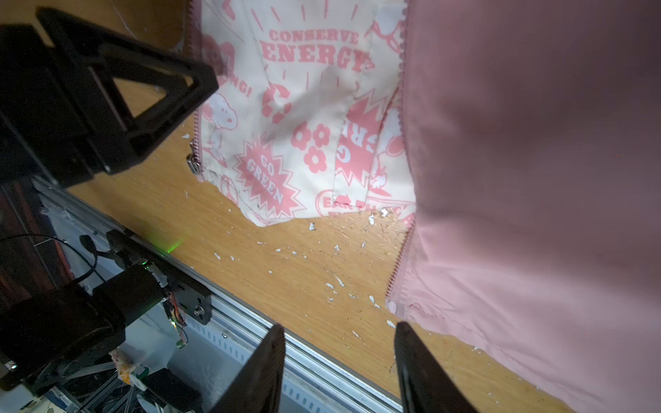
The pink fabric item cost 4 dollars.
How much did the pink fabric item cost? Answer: 4 dollars
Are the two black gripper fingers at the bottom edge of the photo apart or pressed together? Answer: They are apart
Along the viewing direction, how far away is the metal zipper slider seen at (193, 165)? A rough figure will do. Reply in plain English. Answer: About 9 inches from the camera.
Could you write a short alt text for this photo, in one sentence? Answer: Black robot grippers hover over a pink cloth item with a white printed lining on a wooden table.
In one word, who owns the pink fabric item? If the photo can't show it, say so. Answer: Unknown
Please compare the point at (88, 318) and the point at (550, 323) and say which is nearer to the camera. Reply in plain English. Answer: The nearer one is the point at (550, 323).
